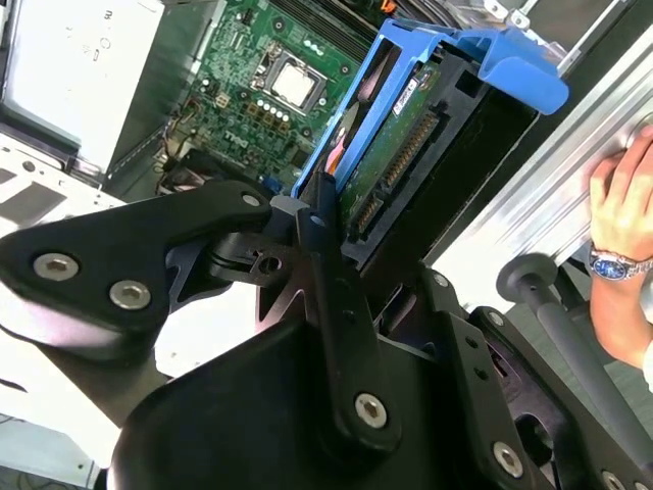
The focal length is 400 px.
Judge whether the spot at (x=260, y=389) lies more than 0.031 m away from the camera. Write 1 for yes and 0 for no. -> 1
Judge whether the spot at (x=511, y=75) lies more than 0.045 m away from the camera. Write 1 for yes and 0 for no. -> 1
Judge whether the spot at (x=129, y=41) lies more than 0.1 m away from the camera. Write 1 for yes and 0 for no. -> 1
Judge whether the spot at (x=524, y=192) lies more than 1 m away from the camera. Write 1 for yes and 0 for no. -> 0
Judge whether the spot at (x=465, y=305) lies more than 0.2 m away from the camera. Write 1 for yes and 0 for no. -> 1
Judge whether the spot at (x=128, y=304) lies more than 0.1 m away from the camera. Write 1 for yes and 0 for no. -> 0
